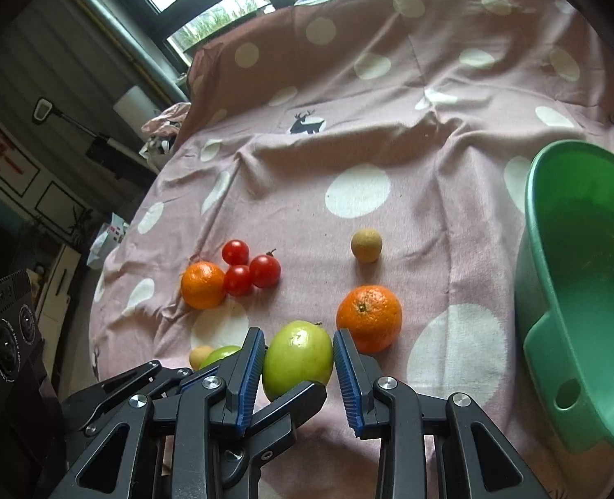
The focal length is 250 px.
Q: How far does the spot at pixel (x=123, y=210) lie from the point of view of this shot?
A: 64.4in
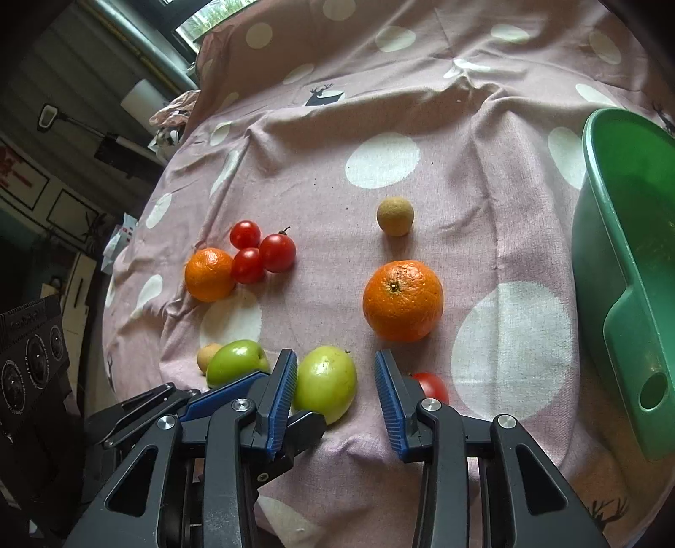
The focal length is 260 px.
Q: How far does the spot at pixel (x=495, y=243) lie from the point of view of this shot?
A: 5.2in
